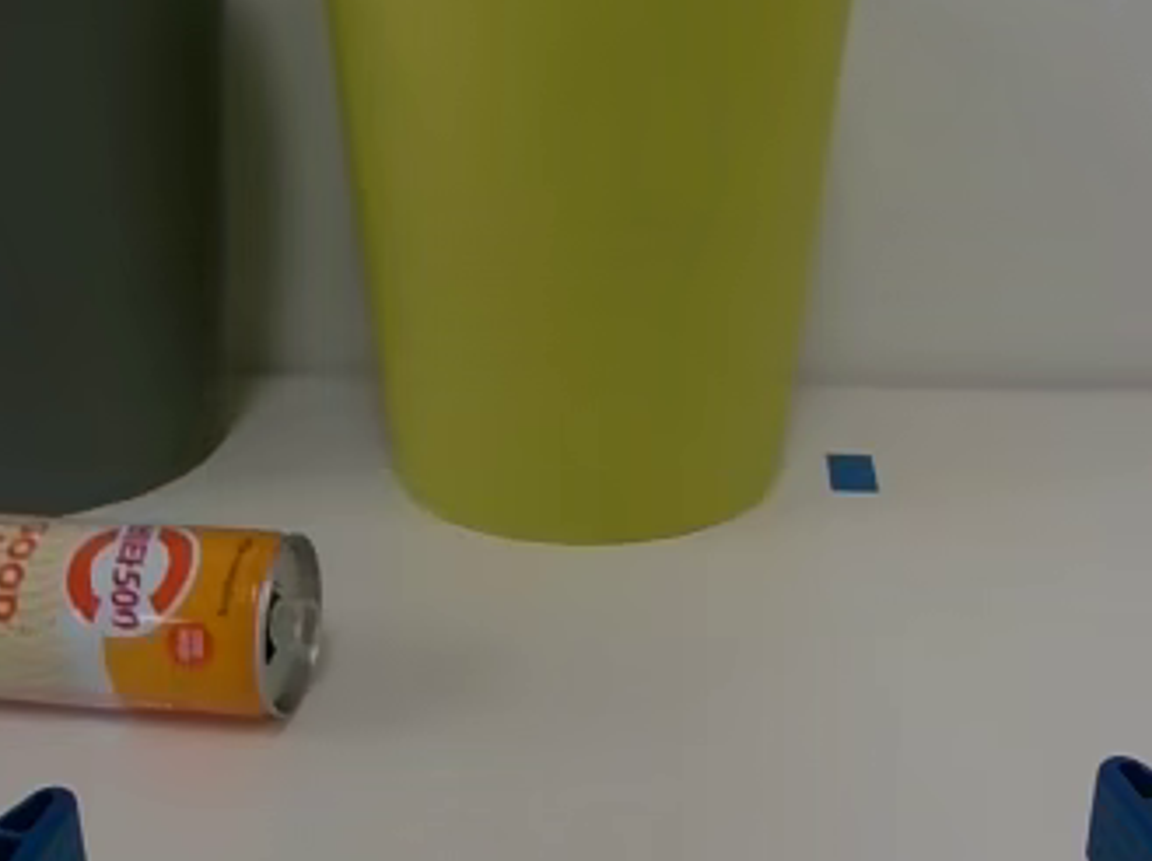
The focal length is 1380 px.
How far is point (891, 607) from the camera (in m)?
0.457
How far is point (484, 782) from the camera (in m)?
0.368
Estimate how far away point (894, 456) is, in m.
0.575
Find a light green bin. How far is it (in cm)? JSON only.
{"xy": [600, 187], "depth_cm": 44.7}
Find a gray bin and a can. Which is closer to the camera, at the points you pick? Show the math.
Gray bin: at (1, 173), depth ≈ 46.4 cm
Can: at (68, 614), depth ≈ 37.2 cm
Depths: 37.2 < 46.4
Answer: can
